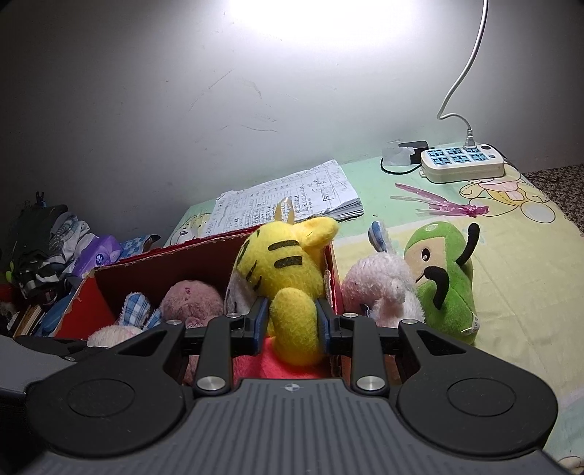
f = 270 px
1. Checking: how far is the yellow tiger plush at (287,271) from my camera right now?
Roughly 13.7 centimeters.
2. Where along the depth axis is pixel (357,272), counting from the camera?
Roughly 23.2 centimeters.
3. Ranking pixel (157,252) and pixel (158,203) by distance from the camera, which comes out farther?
Pixel (158,203).
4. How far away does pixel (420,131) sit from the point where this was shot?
Roughly 54.7 centimeters.
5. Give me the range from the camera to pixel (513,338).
Roughly 19.1 centimeters.
